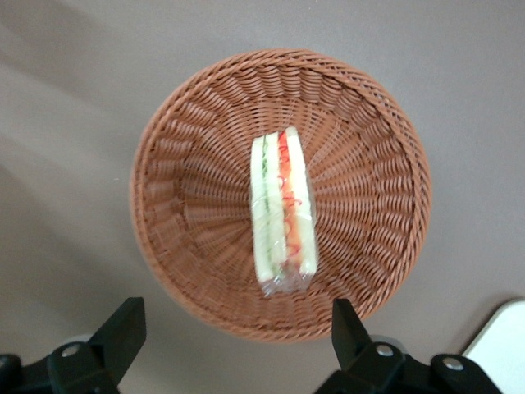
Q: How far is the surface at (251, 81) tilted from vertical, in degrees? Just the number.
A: 29
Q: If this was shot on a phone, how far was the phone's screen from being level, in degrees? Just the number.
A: 12
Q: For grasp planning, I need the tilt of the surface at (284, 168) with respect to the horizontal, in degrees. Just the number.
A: 41
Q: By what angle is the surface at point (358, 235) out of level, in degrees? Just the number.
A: 5
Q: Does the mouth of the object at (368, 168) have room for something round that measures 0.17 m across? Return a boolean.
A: true
